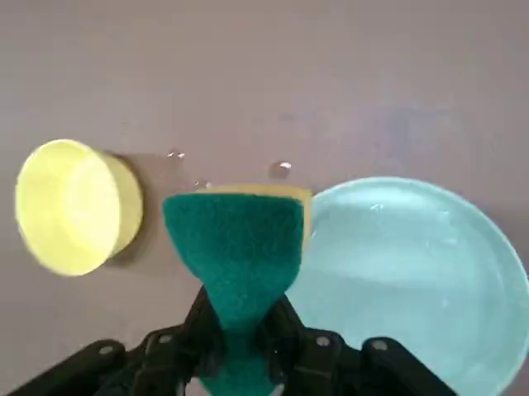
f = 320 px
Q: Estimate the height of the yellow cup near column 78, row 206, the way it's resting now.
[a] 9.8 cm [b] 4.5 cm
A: [b] 4.5 cm
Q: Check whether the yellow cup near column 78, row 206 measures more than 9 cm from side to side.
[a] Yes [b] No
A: [a] Yes
